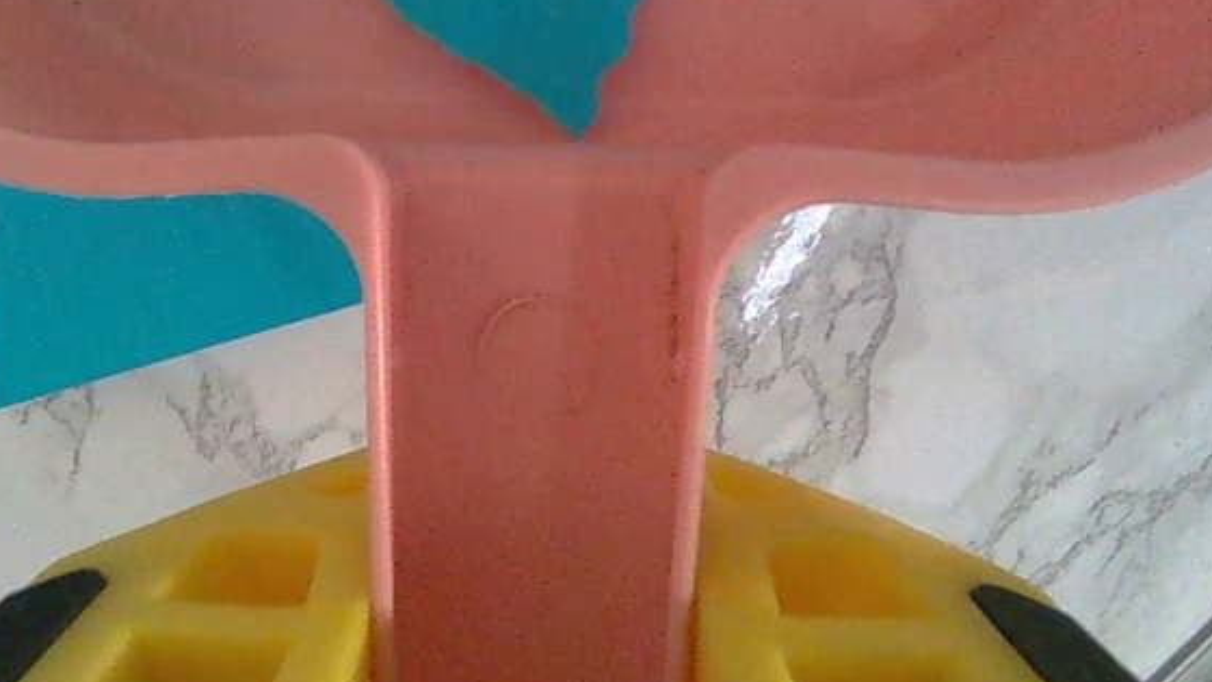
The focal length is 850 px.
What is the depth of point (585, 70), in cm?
10.5
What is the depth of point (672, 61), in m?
0.104
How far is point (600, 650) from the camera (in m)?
0.061
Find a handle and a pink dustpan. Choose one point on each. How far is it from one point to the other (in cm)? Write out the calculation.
Handle: pixel (544, 293), depth ≈ 5.7 cm
Pink dustpan: pixel (949, 1), depth ≈ 10.0 cm
Offset across the image ≈ 5.8 cm
Depth offset = 10.0 - 5.7 = 4.3 cm
Distance = sqrt(offset across the image^2 + depth offset^2) = sqrt(5.8^2 + 4.3^2) = 7.2 cm
